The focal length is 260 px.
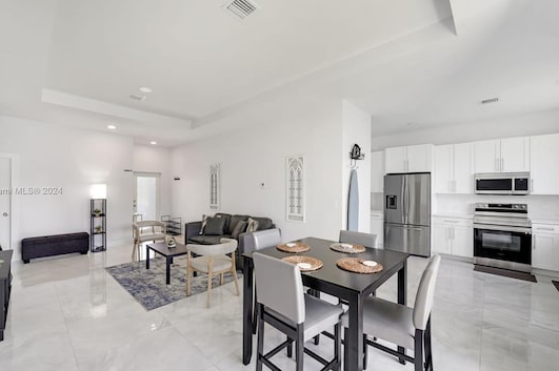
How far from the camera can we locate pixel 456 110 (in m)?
4.81

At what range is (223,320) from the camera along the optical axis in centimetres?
279

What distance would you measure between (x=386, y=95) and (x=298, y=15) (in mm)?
2035

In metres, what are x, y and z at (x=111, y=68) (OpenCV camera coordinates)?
(-2.19, -1.51, 3.26)

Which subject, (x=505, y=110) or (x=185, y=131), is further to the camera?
(x=185, y=131)

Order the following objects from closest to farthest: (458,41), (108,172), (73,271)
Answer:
(458,41) < (73,271) < (108,172)

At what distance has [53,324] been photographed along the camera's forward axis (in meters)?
2.57

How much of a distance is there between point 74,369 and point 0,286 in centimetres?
117

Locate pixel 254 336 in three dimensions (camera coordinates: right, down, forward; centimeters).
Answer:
(-26, 149, 250)

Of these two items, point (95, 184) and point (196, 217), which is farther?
point (196, 217)

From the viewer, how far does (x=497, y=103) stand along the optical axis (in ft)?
14.6

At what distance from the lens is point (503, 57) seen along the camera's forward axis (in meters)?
2.91

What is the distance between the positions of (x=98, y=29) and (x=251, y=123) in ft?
10.4

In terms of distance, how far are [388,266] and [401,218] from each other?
422cm

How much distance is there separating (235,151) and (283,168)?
62.9 inches

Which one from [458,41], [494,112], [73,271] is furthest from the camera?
[494,112]

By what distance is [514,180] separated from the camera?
16.2 ft

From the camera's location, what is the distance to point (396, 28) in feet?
8.57

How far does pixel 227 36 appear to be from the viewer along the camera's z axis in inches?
104

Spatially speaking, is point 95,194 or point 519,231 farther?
point 95,194

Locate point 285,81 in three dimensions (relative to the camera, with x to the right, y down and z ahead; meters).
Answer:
(0.07, -1.50, 3.80)

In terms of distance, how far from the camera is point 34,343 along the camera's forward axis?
7.38 feet

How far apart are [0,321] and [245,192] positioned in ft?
13.3
